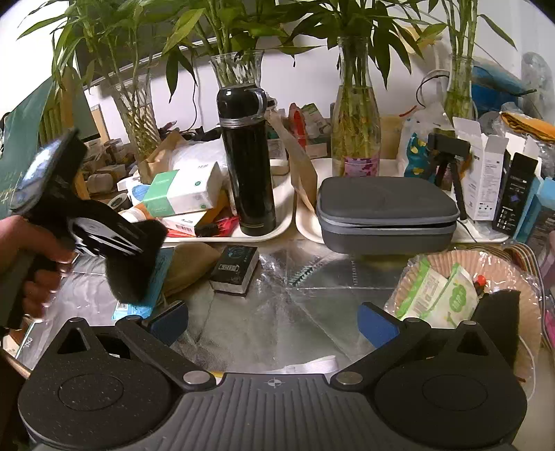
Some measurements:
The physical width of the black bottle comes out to 61 millimeters.
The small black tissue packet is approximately 53 millimeters in width.
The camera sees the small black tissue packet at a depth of 348 millimeters.
